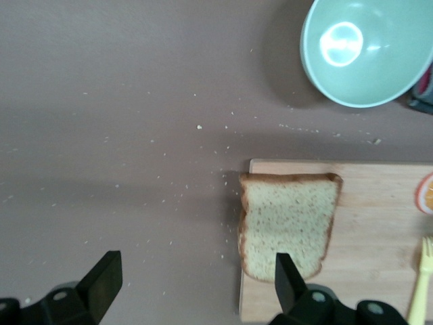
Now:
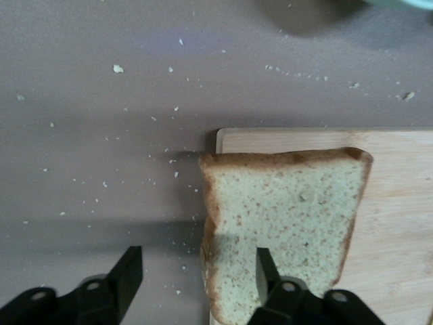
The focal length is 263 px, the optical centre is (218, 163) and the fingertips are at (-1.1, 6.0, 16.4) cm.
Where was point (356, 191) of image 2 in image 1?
[333, 200]
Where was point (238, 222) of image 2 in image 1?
[259, 212]
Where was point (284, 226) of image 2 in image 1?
[286, 217]
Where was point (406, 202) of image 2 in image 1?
[377, 211]
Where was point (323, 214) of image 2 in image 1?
[311, 212]
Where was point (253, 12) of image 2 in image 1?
[272, 97]
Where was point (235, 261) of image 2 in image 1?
[256, 235]
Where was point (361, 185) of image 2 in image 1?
[336, 196]
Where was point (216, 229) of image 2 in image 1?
[246, 215]
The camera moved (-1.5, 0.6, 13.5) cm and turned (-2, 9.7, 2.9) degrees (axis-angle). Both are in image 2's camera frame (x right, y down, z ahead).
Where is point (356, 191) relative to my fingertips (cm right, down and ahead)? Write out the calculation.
Same point in image 1: (333, 200)
Lens distortion: small
With the camera's turn undone = (333, 200) rotated by (2, -9.7, -2.9) degrees = (284, 184)
Shift in x = 284 - 356 = -72 px
Pixels from centre = 284 - 218 = 66 px
Depth = (focal length × move right - pixels from centre × move ahead) / shift = (263 × (-1.5) - 66 × 13.5) / (-72) = (-394.5 - 891) / (-72) = -1285.5 / (-72) = 17.9 cm
Right of the camera = (x - centre x) × depth / focal length = (356 - 218) × 17.9 / 263 = 9.4 cm
Down from the camera = (y - centre y) × depth / focal length = (191 - 163) × 17.9 / 263 = 1.9 cm
From the fingertips = (right, down, depth) - fingertips = (9.4, 1.9, 17.9) - (-1.1, 6.0, 16.4) = (10.5, -4.1, 1.5) cm
If I closed now, would that point be between the fingertips? no
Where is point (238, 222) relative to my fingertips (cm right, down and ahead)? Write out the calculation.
Same point in image 1: (259, 212)
Lens distortion: small
With the camera's turn undone = (259, 212) rotated by (2, -9.7, -2.9) degrees = (216, 201)
Shift in x = 216 - 238 = -22 px
Pixels from centre = 216 - 218 = -2 px
Depth = (focal length × move right - pixels from centre × move ahead) / shift = (263 × (-1.5) - (-2) × 13.5) / (-22) = (-394.5 - (-27)) / (-22) = -367.5 / (-22) = 16.7 cm
Right of the camera = (x - centre x) × depth / focal length = (238 - 218) × 16.7 / 263 = 1.3 cm
Down from the camera = (y - centre y) × depth / focal length = (222 - 163) × 16.7 / 263 = 3.7 cm
From the fingertips = (right, down, depth) - fingertips = (1.3, 3.7, 16.7) - (-1.1, 6.0, 16.4) = (2.4, -2.3, 0.3) cm
If I closed now, would that point be between the fingertips? no
